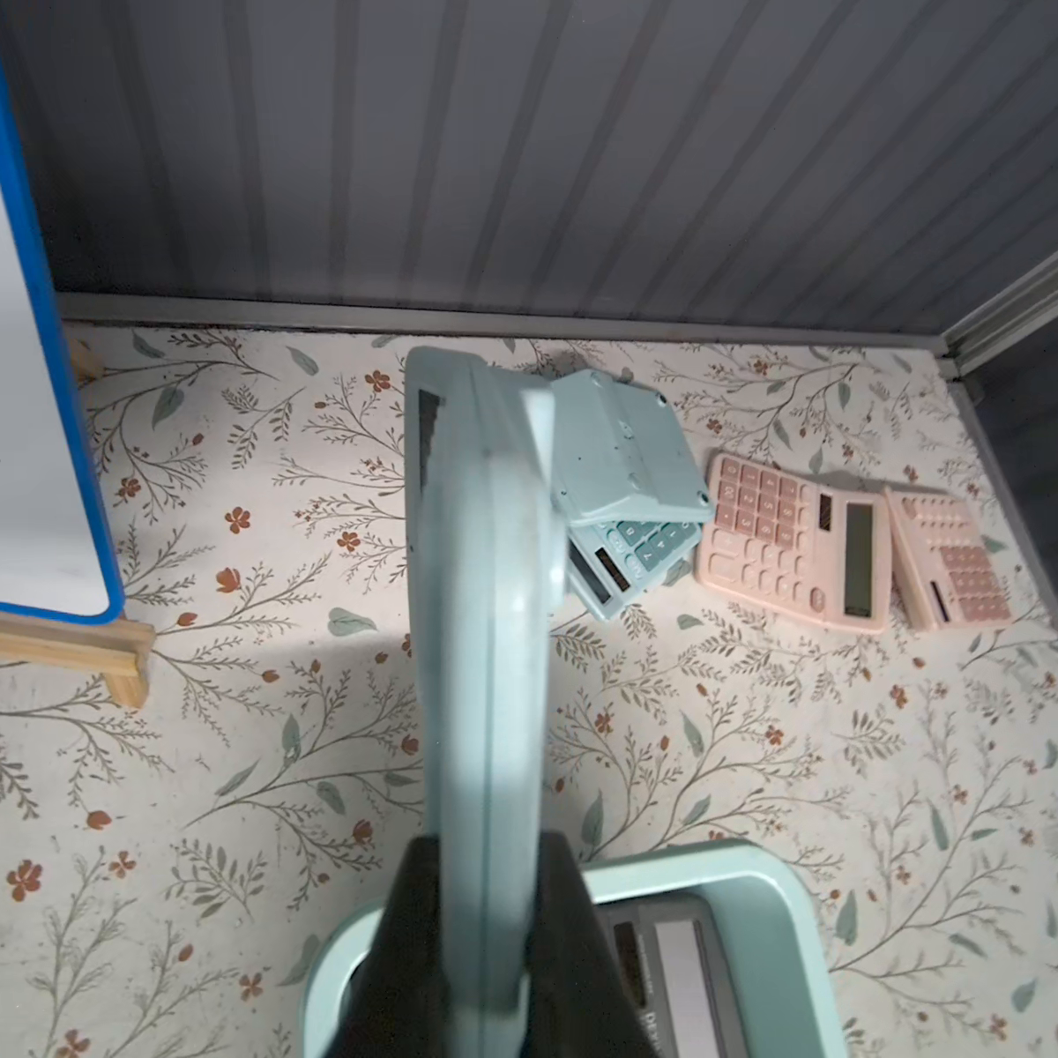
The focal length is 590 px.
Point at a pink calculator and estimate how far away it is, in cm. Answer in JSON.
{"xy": [793, 548], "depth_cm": 47.7}
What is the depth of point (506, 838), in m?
0.06
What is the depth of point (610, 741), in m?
0.41
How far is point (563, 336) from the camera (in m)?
0.53
